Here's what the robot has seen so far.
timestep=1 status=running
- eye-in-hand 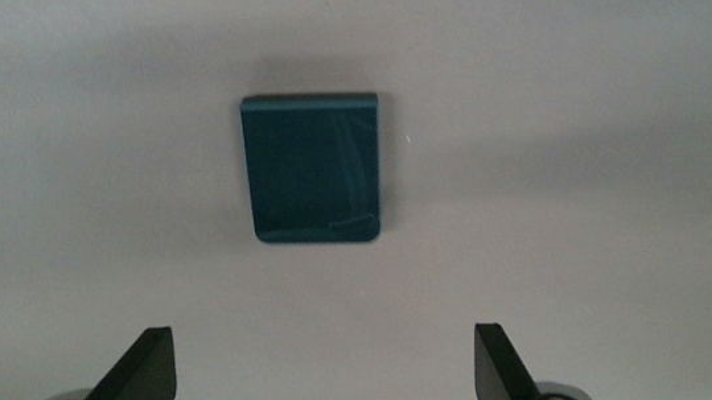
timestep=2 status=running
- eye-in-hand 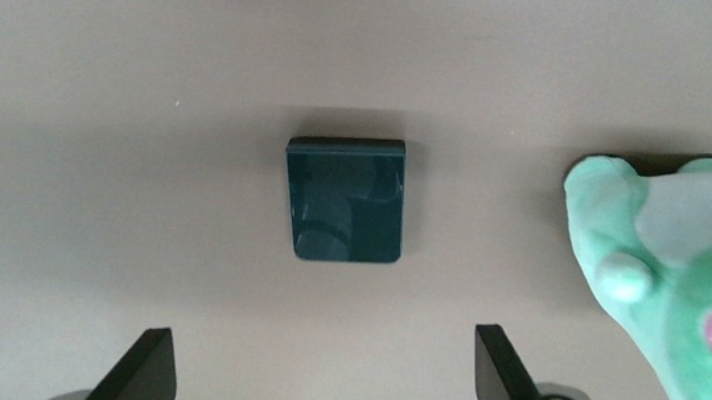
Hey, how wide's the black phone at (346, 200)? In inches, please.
2.8 in.
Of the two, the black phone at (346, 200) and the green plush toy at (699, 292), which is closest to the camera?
The green plush toy.
